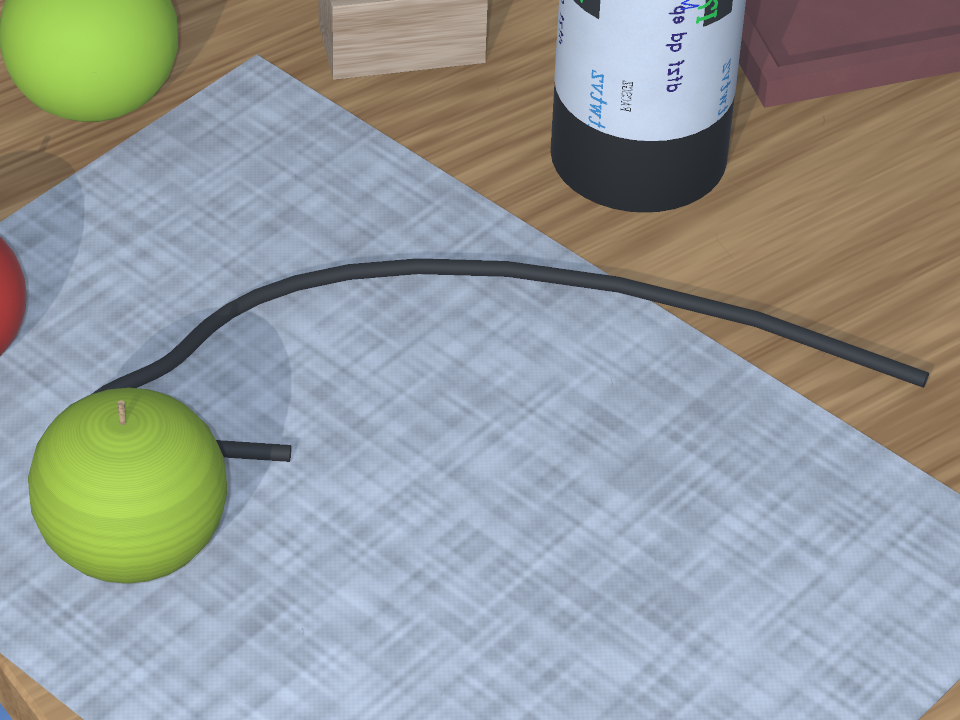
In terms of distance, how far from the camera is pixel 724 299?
1228mm

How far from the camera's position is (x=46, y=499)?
1.078 meters

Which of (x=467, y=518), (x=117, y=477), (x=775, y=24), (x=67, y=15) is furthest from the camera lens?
(x=775, y=24)

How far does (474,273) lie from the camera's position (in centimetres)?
122.9

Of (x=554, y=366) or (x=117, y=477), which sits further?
(x=554, y=366)

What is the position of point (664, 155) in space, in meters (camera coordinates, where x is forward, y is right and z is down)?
(1.241, 0.076, -0.084)

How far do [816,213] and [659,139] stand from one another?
0.263 ft

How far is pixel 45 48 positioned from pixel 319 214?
0.435 feet

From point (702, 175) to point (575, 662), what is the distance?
10.19 inches

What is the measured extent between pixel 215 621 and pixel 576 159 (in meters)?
0.276

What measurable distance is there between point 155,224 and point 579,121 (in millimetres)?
181

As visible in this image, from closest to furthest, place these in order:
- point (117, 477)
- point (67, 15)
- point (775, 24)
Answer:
point (117, 477) → point (67, 15) → point (775, 24)

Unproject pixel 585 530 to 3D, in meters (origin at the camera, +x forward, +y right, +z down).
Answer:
(1.137, 0.040, 0.064)

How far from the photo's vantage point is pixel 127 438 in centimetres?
107.3

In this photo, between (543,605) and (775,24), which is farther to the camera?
(775,24)

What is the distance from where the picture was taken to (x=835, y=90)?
1319 mm

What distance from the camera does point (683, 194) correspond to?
1.262 m

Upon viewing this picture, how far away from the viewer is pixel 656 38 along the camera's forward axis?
119.6cm

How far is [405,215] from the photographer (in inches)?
49.50

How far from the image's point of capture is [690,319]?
1.219 metres

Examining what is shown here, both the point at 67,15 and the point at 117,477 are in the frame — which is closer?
the point at 117,477

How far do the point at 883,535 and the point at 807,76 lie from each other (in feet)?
0.833

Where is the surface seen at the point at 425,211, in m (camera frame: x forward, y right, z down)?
(1.259, -0.023, -0.062)
